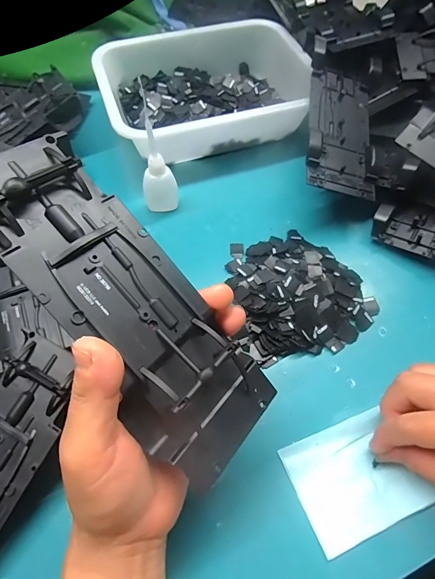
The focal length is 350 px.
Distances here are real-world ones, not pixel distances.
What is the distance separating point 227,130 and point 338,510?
0.38 m

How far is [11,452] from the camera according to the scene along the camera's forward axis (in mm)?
230

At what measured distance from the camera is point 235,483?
10.08 inches

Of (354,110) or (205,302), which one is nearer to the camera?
(205,302)

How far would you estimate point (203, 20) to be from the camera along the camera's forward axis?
54.1 cm

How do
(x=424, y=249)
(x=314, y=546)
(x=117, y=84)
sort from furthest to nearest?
1. (x=117, y=84)
2. (x=424, y=249)
3. (x=314, y=546)

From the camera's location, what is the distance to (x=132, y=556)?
0.17 metres

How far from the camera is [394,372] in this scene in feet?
0.98

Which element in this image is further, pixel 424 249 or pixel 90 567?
pixel 424 249

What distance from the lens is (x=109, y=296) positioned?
17.9cm

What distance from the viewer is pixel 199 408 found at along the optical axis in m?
0.19

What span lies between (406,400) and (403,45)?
14.80 inches

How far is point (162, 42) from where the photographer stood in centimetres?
46.3

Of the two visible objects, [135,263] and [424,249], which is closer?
[135,263]

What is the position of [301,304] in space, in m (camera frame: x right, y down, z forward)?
(0.074, 0.013, 0.314)

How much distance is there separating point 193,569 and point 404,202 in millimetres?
377

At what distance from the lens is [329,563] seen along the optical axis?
232 mm

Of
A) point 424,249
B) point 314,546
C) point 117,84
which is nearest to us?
point 314,546

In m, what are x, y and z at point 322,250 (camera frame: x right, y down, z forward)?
(0.106, -0.040, 0.357)

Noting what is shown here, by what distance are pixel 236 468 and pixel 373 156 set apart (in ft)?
1.00

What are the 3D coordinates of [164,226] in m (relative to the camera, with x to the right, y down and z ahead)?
(-0.057, -0.068, 0.378)

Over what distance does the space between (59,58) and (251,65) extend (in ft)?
0.87

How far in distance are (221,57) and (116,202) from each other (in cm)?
40.2
